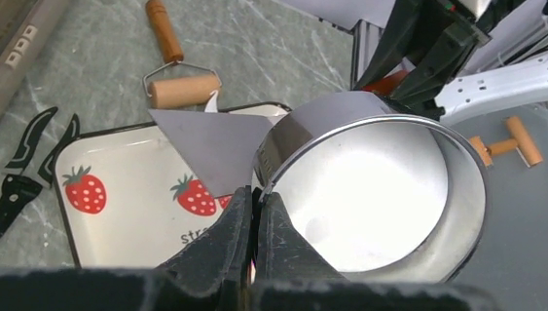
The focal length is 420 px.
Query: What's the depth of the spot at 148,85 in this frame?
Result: Around 58 cm
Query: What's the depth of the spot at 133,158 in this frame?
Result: Around 55 cm
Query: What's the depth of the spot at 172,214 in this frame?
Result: Around 54 cm
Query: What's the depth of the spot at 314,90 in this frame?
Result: Around 73 cm
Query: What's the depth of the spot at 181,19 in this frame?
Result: Around 69 cm
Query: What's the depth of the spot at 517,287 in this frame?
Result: Around 70 cm
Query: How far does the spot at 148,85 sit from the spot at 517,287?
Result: Around 68 cm
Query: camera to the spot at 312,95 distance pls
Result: Around 72 cm
